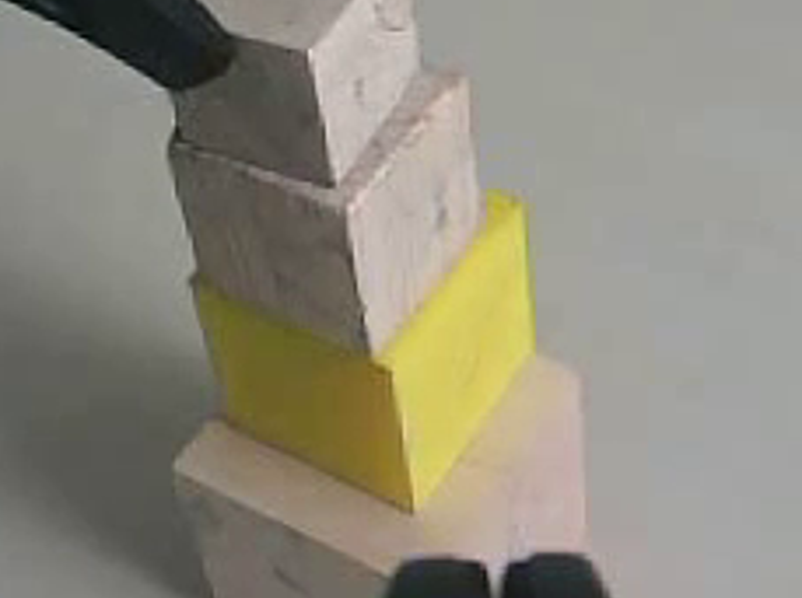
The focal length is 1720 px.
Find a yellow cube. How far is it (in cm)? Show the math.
Position in the image: (383, 421)
Opposite edges: (230, 417), (532, 328)
Size in pixels = √((532 - 230)² + (417 - 328)²) = 315 px
Actual size ≈ 8.3 cm
Depth = focal length × actual size / size in pixels = 1720 × 8.3 / 315 = 45.3 cm
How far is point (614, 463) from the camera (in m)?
0.544
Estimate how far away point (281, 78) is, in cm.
34.6
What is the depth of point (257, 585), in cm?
47.9
